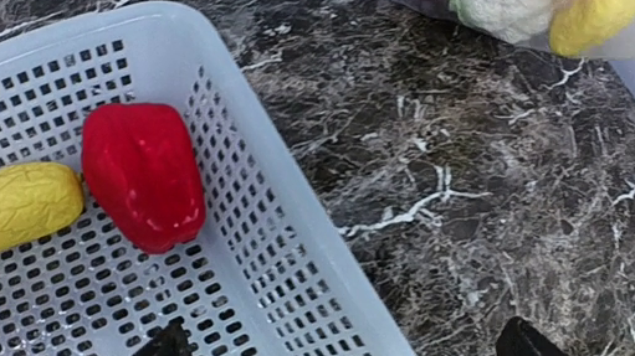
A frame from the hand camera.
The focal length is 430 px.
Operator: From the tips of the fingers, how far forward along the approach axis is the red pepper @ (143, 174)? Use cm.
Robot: 12.5 centimeters.
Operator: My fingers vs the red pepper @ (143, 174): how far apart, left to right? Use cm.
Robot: 11.0 centimeters to the left.
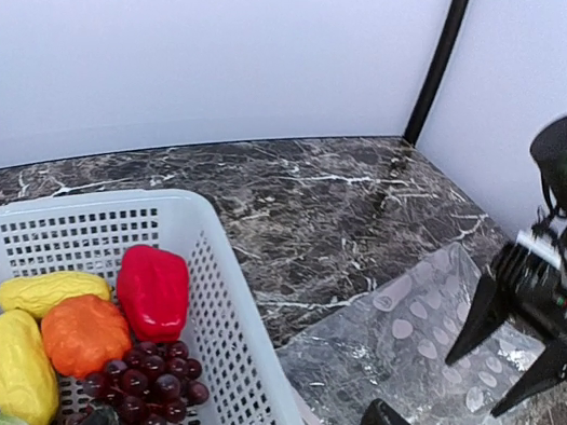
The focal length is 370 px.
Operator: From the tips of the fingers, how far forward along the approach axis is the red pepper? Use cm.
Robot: 21.0 centimeters.
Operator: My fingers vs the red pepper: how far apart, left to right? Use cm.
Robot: 7.5 centimeters to the left.
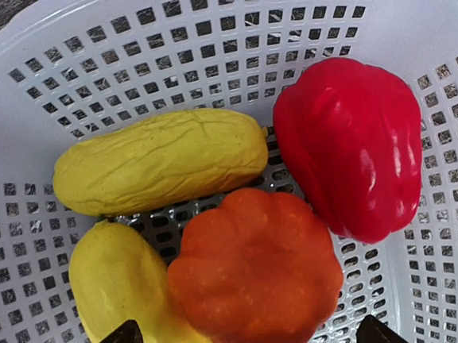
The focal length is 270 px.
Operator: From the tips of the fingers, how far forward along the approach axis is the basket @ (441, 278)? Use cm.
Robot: 3.4 centimeters.
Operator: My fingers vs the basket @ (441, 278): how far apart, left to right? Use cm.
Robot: 11.5 centimeters to the right.
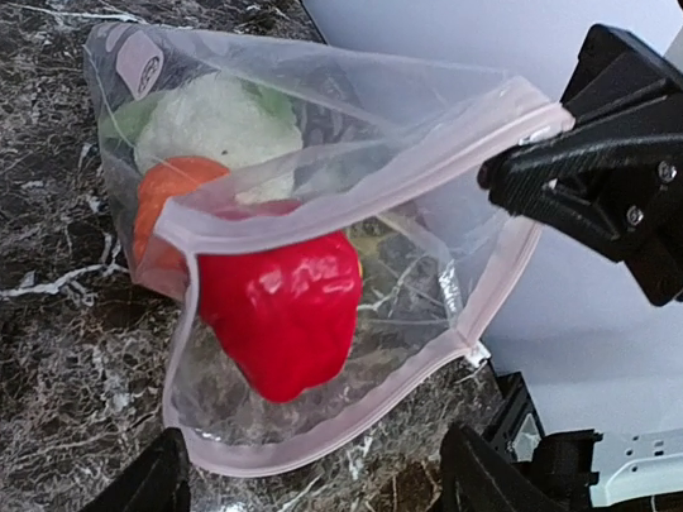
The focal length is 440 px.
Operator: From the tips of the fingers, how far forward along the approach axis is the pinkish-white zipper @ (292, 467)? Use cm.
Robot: 3.5 centimeters.
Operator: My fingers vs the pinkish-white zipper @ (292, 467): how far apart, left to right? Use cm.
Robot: 0.8 centimeters to the left.
